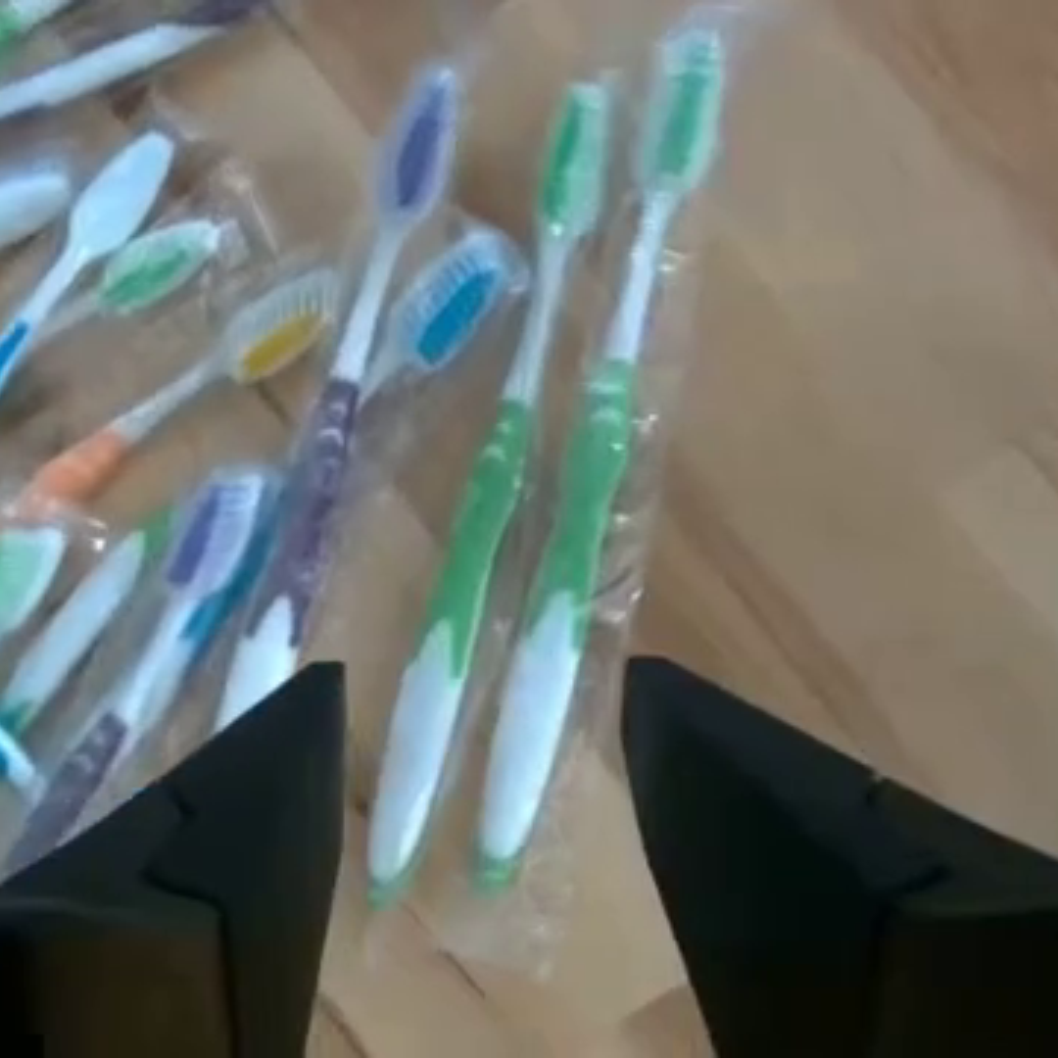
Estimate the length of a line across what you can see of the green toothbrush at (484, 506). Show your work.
Physical size: about 18.3 cm
Opposite edges: (375, 904), (599, 87)
Size in pixels = sqrt((599 - 375)^2 + (904 - 87)^2) = 847 px
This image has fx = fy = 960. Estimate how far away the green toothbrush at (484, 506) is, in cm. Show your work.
Depth = focal length * physical size / size in pixels = 960 * 18.3 / 847 = 20.7 cm
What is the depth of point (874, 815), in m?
0.067
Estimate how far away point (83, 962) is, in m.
0.039
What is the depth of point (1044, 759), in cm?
18.4
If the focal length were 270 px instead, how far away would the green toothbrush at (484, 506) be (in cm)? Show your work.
Depth = focal length * physical size / size in pixels = 270 * 18.3 / 847 = 5.8 cm
